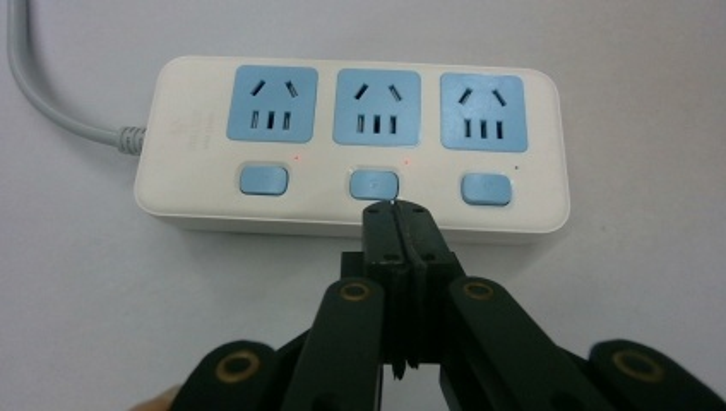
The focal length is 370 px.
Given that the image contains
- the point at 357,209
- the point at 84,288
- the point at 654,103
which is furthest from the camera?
the point at 654,103

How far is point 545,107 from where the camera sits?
15.0 cm

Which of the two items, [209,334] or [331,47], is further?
[331,47]

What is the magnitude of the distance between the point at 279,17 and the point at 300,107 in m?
0.08

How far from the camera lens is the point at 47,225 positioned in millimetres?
166

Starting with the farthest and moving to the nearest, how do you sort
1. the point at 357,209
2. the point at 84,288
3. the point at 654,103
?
the point at 654,103, the point at 84,288, the point at 357,209

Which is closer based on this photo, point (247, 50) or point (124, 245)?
point (124, 245)

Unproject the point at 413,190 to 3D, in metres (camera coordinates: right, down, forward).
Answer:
(0.019, -0.006, 0.140)

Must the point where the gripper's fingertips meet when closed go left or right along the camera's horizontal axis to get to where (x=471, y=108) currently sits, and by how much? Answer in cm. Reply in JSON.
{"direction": "right", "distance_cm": 3.4}

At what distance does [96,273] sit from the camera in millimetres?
160

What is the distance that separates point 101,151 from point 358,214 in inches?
5.17

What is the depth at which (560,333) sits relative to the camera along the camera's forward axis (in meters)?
0.15

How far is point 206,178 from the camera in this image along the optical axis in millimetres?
141

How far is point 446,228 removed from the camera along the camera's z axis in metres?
0.14

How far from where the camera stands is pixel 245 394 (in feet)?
0.17

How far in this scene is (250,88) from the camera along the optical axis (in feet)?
0.49

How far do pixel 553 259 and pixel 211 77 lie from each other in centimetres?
16.5

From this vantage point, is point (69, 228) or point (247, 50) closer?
point (69, 228)

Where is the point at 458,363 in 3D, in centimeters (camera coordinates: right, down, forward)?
(1.8, 2.9, 6.9)

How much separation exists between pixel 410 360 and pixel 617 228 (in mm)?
137

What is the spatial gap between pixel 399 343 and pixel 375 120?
0.307 feet

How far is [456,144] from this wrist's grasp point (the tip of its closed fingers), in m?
0.05

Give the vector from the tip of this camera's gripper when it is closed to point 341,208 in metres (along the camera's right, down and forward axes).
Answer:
(-0.018, -0.007, 0.025)

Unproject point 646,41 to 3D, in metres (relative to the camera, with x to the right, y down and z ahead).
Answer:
(0.148, -0.086, 0.193)

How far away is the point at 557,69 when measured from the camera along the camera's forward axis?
18.8 centimetres

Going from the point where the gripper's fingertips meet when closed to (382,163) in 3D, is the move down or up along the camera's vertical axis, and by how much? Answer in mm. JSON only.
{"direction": "up", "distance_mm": 24}

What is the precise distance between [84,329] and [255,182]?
0.321 feet
